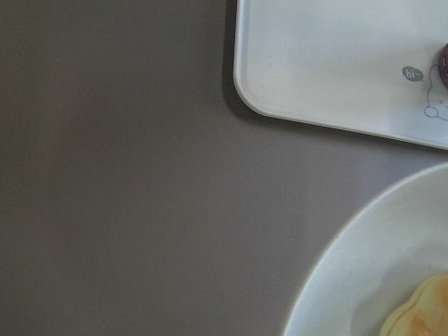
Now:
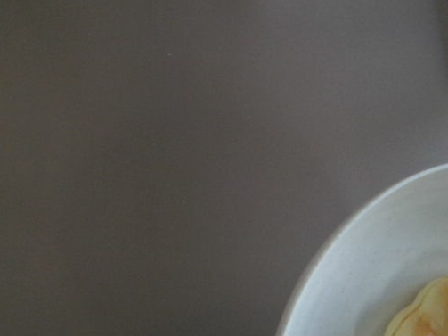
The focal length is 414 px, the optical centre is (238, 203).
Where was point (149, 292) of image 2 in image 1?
out of view
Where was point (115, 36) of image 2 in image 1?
out of view
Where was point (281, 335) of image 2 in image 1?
moved
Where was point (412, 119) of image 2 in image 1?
[178, 122]
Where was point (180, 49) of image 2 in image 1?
out of view
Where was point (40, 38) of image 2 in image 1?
out of view
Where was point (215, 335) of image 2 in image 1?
out of view
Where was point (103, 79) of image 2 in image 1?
out of view
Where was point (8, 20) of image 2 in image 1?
out of view
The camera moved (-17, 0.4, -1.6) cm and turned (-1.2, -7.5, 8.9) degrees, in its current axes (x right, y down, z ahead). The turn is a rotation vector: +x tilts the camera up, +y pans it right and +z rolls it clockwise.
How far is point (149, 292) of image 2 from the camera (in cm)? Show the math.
Match in image 1: out of view, so can't triangulate
Estimated depth ≈ 30.1 cm
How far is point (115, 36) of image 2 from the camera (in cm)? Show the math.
Match in image 1: out of view, so can't triangulate
Estimated depth ≈ 32.5 cm
